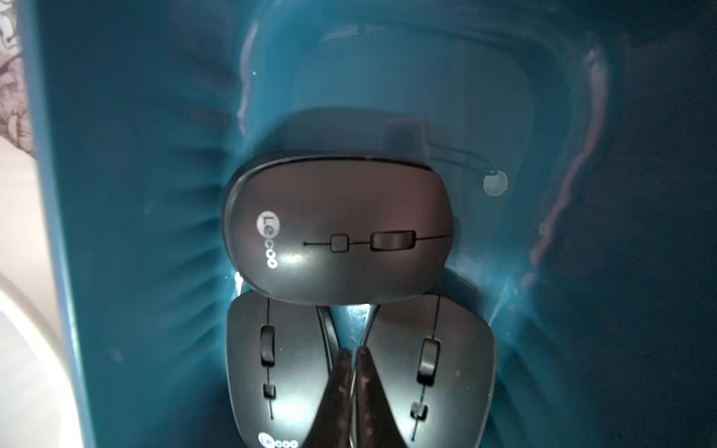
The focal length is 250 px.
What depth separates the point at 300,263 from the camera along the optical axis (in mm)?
92

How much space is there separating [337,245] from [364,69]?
0.066 m

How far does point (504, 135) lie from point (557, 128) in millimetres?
18

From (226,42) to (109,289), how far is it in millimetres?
95

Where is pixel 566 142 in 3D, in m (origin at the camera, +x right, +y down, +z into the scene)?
(0.080, -0.027, 0.094)

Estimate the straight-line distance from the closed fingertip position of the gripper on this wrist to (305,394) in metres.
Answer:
0.037

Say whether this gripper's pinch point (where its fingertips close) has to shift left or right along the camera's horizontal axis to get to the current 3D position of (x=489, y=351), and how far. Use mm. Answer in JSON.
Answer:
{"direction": "right", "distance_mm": 54}

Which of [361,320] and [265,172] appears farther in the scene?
[361,320]

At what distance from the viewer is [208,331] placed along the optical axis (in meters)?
0.140

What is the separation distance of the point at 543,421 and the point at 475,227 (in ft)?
0.221

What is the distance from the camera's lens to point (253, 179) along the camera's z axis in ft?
0.302

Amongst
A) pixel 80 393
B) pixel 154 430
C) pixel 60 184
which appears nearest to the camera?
pixel 60 184

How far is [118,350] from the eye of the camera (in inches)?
3.79

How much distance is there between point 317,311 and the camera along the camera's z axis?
0.112 metres

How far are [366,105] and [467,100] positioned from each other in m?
0.039

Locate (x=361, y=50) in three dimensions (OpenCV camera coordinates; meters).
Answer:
(0.004, -0.062, 0.098)

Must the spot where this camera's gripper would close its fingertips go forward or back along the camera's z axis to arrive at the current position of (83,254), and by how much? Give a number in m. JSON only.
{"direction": "back", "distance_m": 0.018}

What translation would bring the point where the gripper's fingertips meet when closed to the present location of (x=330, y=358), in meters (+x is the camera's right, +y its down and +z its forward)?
(-0.010, 0.007, 0.018)

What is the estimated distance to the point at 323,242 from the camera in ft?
0.296

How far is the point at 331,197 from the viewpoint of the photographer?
8.9 centimetres

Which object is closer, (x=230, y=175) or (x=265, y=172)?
(x=265, y=172)

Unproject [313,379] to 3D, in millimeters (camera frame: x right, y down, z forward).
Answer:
(-17, 67, 114)

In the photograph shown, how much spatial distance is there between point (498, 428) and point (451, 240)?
7.6 cm

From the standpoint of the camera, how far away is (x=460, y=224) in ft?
0.352

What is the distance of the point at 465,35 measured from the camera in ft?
0.294

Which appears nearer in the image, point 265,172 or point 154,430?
point 265,172

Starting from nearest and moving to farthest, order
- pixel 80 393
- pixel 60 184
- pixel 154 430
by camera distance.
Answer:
pixel 60 184
pixel 80 393
pixel 154 430
